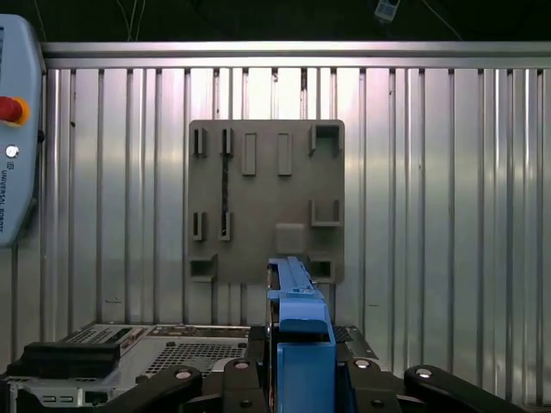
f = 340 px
distance camera the fixture plate seen at [268, 199]
Answer in inches. Leave out the unit.
Answer:
17.8
distance camera the spot at [477, 294]
Answer in inches. Leave out the unit.
Answer:
17.9
distance camera the teach pendant seen at [13, 130]
Answer in inches. Leave out the unit.
Answer:
16.8
distance camera the spot at [394, 97]
Answer in inches. Leave out the unit.
Answer:
18.2
distance camera the spot at [175, 171]
Answer in inches. Leave out the unit.
Answer:
18.2
distance camera the spot at [341, 212]
Answer in inches. Leave out the unit.
Answer:
16.5
